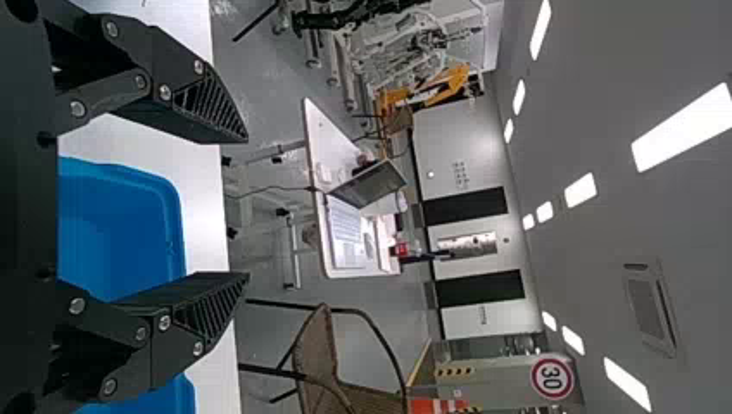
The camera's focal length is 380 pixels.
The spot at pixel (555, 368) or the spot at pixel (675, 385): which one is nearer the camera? the spot at pixel (675, 385)
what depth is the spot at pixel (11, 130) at 0.08 m
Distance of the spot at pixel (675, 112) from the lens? 2.70 m
